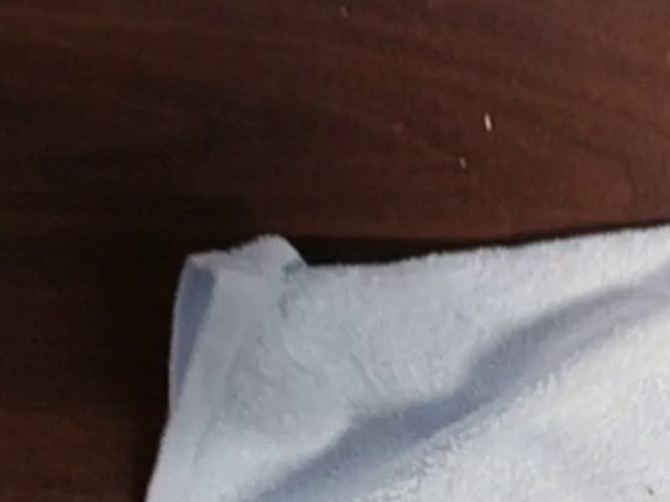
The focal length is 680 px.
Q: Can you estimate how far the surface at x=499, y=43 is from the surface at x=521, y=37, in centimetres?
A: 1.3 cm
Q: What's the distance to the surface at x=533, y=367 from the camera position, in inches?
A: 9.6 in
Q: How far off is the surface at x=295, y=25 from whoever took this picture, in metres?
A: 0.241 m
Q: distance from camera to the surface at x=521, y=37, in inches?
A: 10.7 in
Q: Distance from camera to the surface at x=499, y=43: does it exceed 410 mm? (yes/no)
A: No
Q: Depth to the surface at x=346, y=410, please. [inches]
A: 8.7 in
